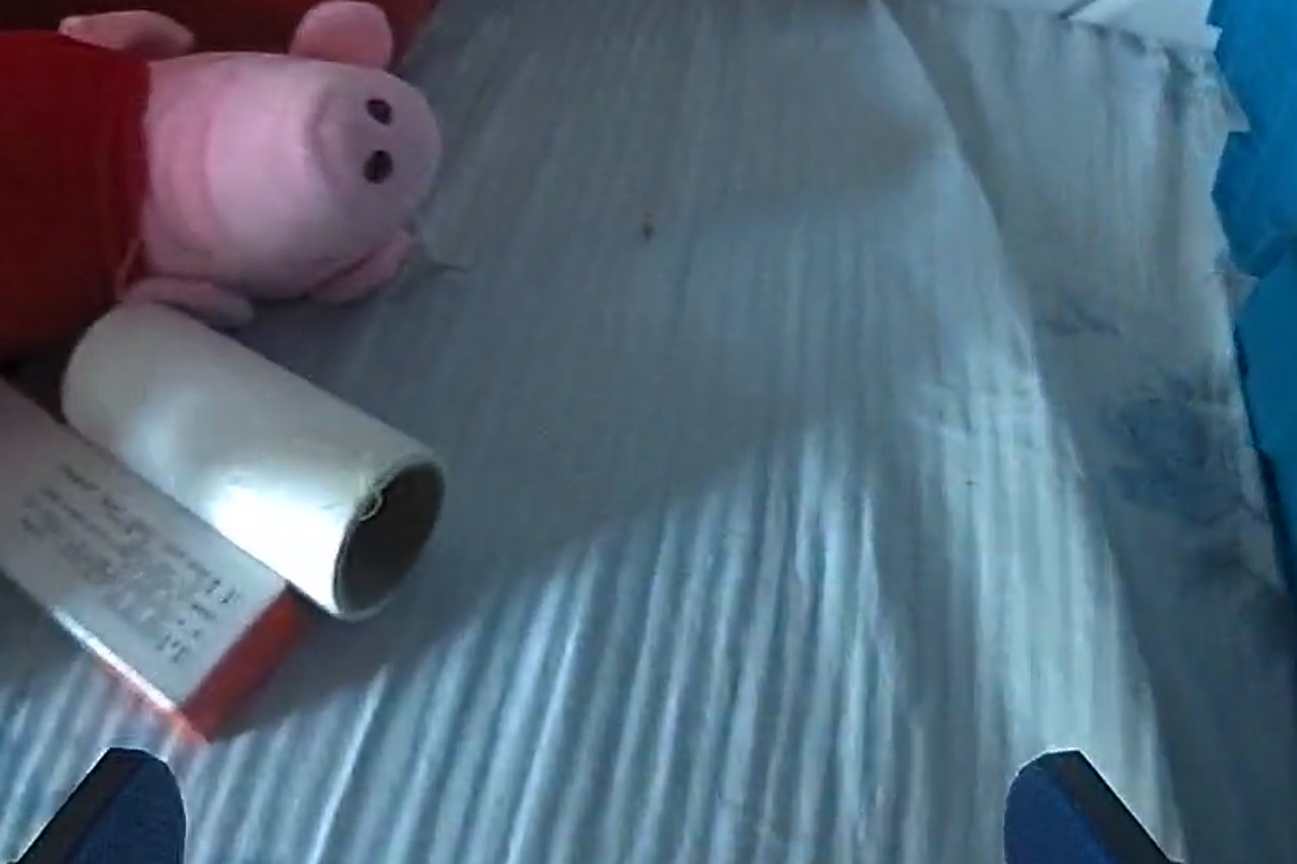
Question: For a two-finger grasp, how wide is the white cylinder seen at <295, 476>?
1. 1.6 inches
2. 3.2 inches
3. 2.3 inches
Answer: 1

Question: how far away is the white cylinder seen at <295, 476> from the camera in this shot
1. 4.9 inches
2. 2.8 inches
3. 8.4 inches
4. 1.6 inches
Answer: 3

